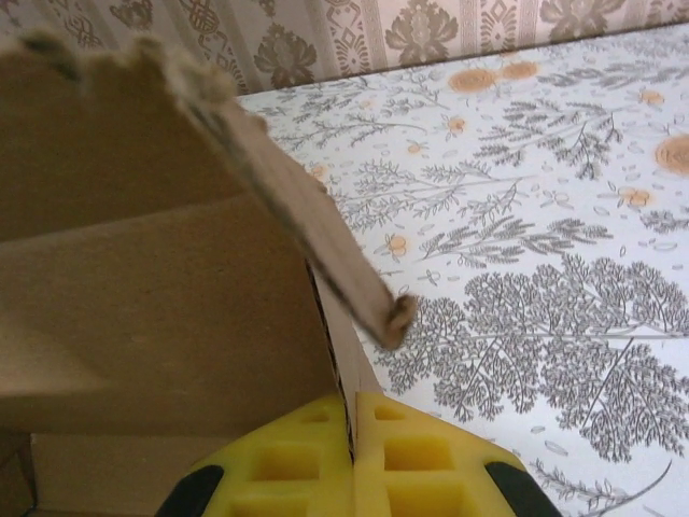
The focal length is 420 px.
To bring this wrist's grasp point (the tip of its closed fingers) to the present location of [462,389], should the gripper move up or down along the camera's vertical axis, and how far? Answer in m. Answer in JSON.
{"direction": "down", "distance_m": 0.028}

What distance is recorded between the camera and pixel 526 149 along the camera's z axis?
0.986ft

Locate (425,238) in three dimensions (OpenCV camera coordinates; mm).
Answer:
(50, -12, 268)

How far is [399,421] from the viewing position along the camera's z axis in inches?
3.04

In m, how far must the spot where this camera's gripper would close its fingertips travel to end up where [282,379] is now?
0.038

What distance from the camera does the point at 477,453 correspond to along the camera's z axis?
0.216 ft

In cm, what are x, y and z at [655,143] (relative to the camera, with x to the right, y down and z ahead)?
(20.4, -7.6, 27.5)

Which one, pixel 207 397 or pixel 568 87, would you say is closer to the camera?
pixel 207 397

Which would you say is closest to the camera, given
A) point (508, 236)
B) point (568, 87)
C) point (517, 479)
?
point (517, 479)

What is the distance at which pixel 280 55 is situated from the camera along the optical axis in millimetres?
437

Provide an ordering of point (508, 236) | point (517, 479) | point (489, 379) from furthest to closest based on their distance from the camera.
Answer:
point (508, 236)
point (489, 379)
point (517, 479)

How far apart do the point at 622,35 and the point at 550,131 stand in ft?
0.497

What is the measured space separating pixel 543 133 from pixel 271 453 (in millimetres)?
310

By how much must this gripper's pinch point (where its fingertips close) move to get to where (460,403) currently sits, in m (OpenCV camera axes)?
(0.052, 0.033, 0.105)

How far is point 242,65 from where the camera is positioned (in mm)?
451

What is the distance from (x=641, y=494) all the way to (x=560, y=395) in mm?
44

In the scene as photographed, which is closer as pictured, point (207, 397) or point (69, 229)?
point (69, 229)

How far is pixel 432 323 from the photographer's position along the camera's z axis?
22.8cm

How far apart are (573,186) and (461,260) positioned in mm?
91

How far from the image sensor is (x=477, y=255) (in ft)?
0.821

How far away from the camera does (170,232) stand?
0.273 feet

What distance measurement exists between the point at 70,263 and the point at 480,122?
0.311 meters

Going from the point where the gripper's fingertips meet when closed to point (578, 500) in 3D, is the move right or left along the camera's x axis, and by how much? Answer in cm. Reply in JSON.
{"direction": "right", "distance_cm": 9.0}

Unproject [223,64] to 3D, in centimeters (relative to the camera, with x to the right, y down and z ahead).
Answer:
(-13.5, -21.0, 45.3)

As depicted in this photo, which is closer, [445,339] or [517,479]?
[517,479]

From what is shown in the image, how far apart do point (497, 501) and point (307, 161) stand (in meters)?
0.323

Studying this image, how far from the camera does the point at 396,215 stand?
287 mm
